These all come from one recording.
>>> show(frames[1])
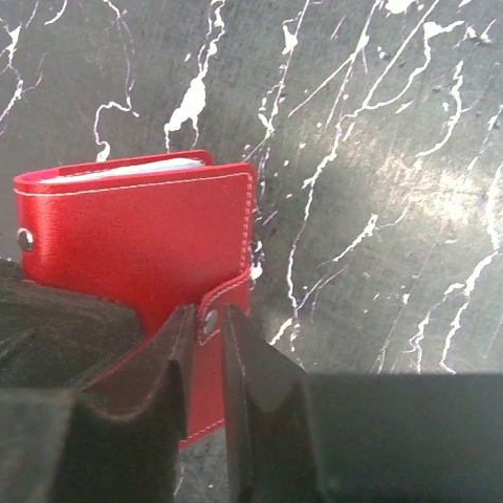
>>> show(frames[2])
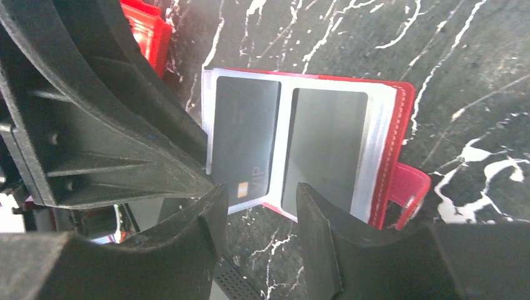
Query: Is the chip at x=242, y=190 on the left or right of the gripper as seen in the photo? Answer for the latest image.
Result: Left for the chip at x=242, y=190.
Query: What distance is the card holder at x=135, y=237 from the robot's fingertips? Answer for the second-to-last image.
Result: Close to 0.036 m.
